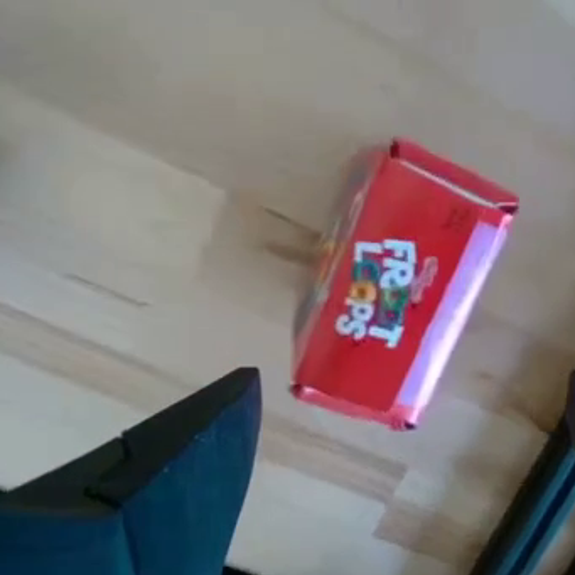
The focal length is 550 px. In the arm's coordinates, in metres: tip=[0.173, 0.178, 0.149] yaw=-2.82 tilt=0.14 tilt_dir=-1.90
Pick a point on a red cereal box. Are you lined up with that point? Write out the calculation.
Red cereal box: at (402, 282)
Going straight down, the gripper lands at: (395, 332)
Offset right in the picture ≈ 0.002 m
Offset up in the picture ≈ 0.013 m
Picture right, in the arm's axes = (cos(yaw), sin(yaw)) = (cos(-2.82), sin(-2.82)) = (-0.949, -0.316)
Picture up, in the arm's axes = (-sin(yaw), cos(yaw)) = (0.316, -0.949)
Move = offset right * picture right + offset up * picture up = 0.002 * (-0.949, -0.316) + 0.013 * (0.316, -0.949) = (0.002, -0.013) m
New position = tip + move = (0.173, 0.178) + (0.002, -0.013) = (0.175, 0.165) m
Distance to move = sqrt(0.002^2 + (-0.013)^2) = 0.013 m
Lined up (within 0.02 m)? 0.013 < 0.02, so yes
